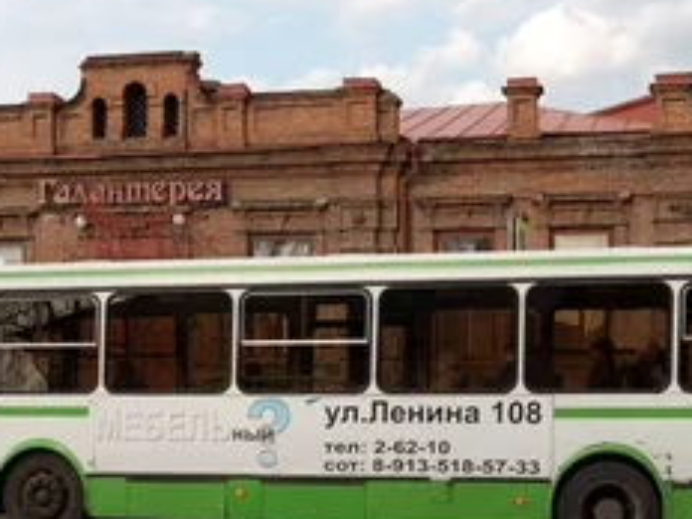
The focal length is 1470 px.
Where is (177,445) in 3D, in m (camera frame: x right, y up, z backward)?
(-1.71, -1.88, -15.01)

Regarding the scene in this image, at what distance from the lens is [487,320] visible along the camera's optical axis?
14.3 meters

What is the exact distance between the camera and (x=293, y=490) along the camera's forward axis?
48.0 ft

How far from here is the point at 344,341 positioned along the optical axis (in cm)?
1467

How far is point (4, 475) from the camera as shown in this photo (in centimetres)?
1560

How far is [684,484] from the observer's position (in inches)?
538

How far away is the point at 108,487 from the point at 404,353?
3.40m

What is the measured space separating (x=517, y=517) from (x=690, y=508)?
1599 millimetres

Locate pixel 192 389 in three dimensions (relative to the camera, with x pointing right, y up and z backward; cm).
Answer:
(-156, -132, -1506)

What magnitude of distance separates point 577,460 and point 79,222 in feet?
56.2

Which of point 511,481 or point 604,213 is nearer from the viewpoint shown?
point 511,481

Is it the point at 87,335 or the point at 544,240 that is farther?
the point at 544,240

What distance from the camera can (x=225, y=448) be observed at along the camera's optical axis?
48.7 feet

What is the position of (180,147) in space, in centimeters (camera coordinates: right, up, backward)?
(-321, 217, -2849)

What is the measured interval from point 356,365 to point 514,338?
1591mm

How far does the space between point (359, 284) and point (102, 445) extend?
3188 mm

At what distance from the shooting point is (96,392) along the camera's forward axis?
50.4ft

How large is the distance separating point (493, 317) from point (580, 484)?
5.80 ft

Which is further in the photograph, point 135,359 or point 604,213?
point 604,213

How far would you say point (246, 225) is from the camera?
28.2 m

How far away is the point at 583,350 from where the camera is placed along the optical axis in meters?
14.1
